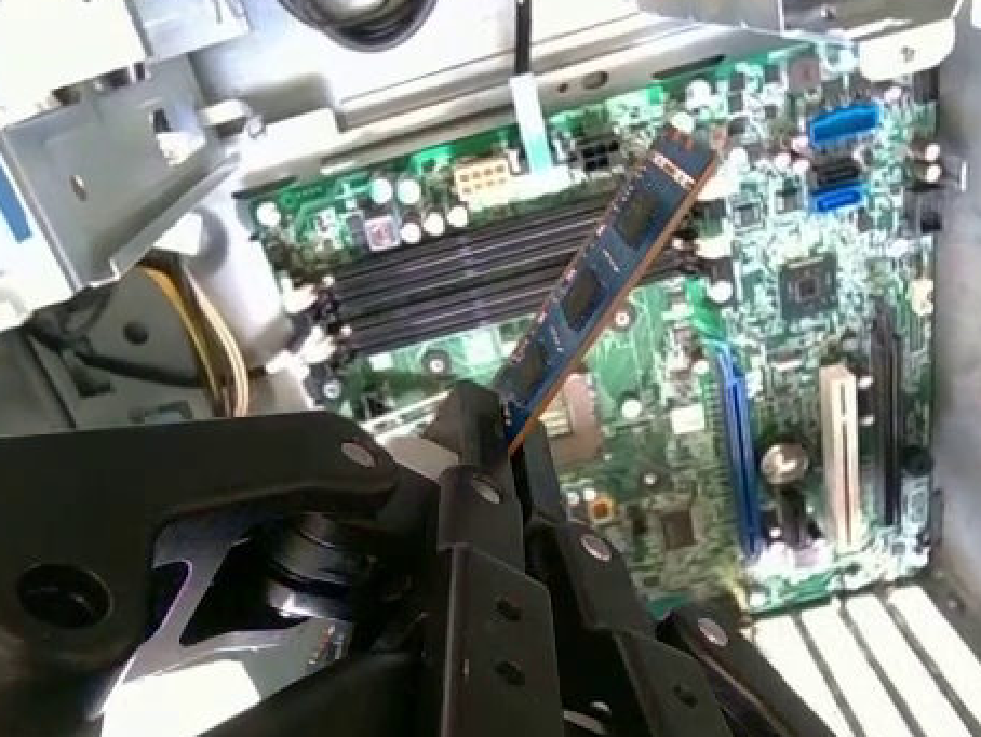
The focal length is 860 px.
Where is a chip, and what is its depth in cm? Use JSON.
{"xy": [809, 295], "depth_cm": 32.9}
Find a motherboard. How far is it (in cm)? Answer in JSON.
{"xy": [742, 426], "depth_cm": 34.9}
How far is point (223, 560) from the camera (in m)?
0.106
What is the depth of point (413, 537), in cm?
11.3
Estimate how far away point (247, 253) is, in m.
0.329
